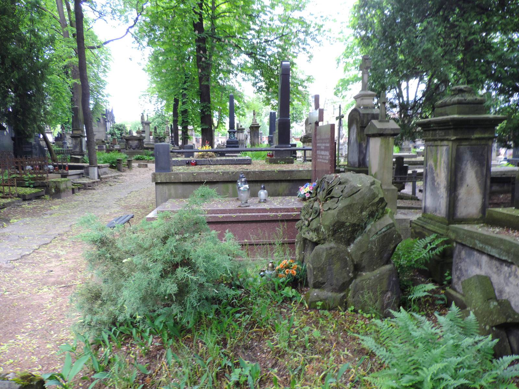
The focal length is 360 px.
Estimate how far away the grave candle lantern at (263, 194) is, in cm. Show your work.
Endpoints: (262, 183), (262, 202)
Actual span ≈ 36.0 cm
Apparent span = 202 - 183 = 19 px
Distance = focal length · actual span / apparent span = 360 · 36.0 / 19 = 682.1 cm
